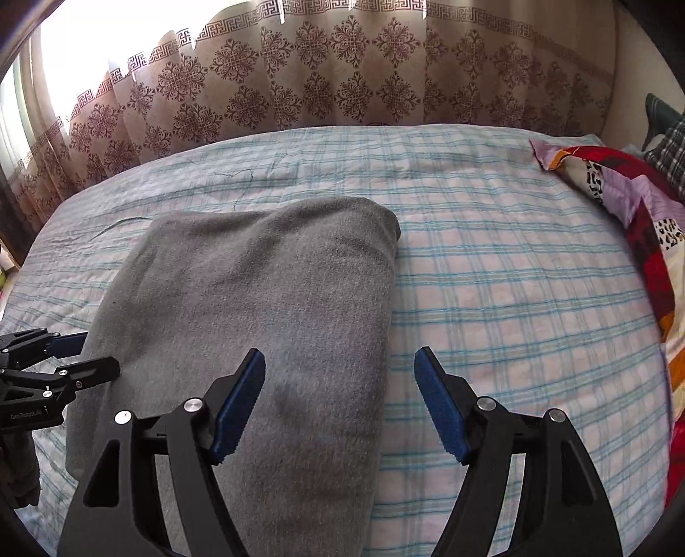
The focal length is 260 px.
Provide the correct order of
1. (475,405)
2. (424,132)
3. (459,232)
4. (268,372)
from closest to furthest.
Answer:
(475,405) → (268,372) → (459,232) → (424,132)

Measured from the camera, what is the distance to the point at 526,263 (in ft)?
0.667

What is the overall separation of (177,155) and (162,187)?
11.6cm

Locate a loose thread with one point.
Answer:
(251, 172)

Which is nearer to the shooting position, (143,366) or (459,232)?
(143,366)

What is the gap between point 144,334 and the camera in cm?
15.6

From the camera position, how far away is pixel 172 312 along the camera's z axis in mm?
165

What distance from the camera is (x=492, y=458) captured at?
0.154ft

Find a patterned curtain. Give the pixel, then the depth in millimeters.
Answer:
(343, 86), 518 millimeters

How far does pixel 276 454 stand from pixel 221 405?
60mm

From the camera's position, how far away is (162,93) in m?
0.483

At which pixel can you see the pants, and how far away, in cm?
(257,300), 16.5 cm

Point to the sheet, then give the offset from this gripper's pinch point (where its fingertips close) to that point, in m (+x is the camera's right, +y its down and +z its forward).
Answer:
[513,300], offset (0.143, -0.022, 0.055)

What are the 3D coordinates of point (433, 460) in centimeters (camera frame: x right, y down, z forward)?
(5.8, 11.1, 13.0)

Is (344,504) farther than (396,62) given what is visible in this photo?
No

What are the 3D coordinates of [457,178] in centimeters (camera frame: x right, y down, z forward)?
(15.3, -13.6, 29.9)

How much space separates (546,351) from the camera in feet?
0.503

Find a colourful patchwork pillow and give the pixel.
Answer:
(633, 202)

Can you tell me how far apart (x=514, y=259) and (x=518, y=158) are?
22.2 centimetres

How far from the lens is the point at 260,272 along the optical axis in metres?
0.176

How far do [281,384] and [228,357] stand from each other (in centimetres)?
4.1

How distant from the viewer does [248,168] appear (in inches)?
13.78
